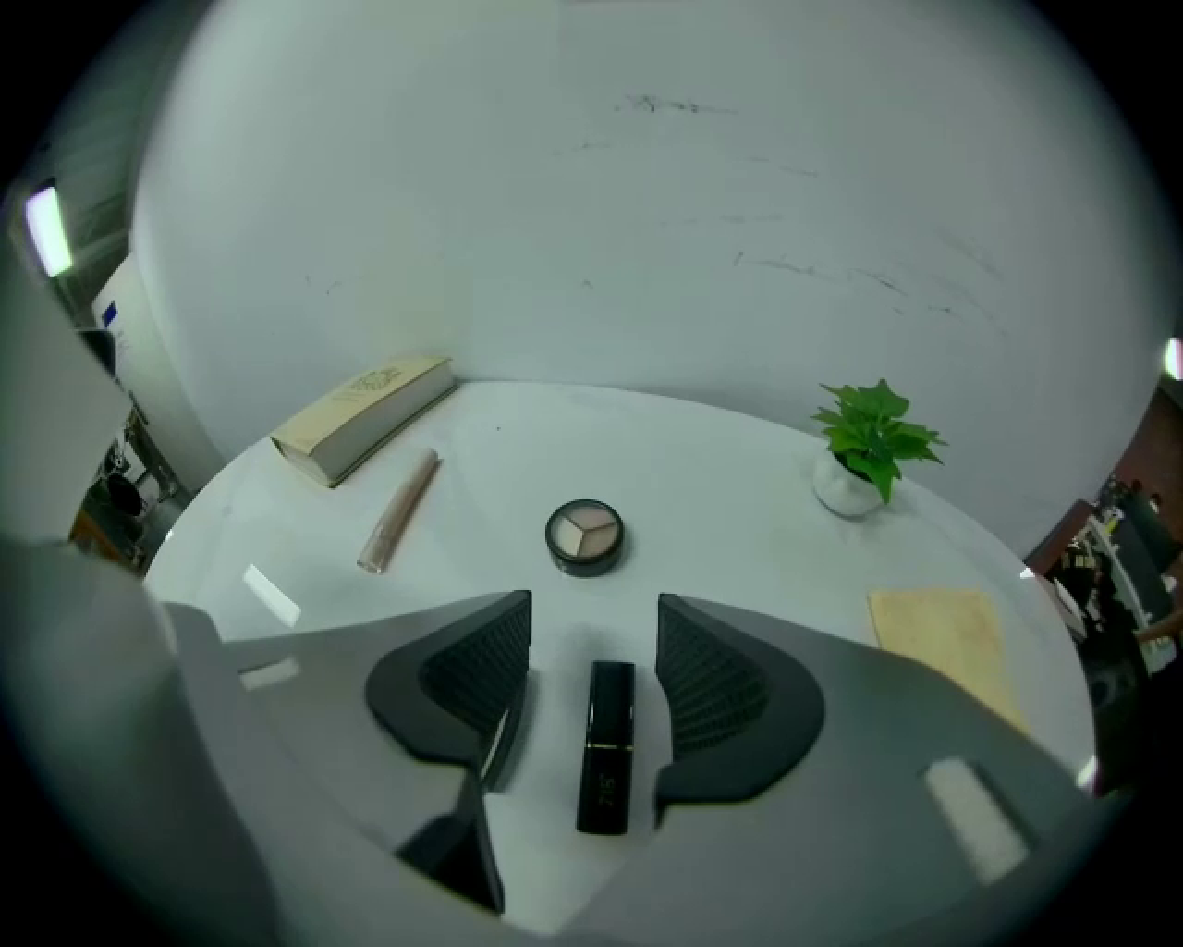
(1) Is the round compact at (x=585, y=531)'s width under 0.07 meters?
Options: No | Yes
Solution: Yes
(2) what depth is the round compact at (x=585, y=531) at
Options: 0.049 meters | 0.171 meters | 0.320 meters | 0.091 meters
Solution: 0.171 meters
